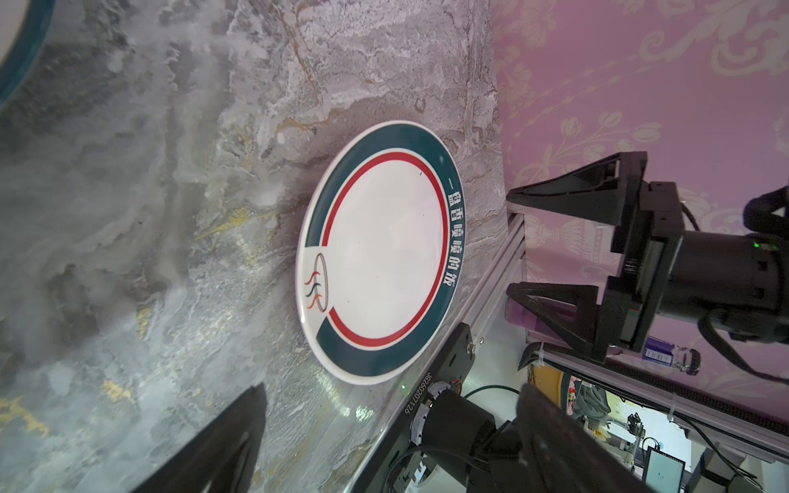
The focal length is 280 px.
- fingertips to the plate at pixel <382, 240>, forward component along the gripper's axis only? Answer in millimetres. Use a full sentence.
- Only counting the approach direction, the plate at pixel <382, 240> is forward of the fingertip plane by 126 millimetres.
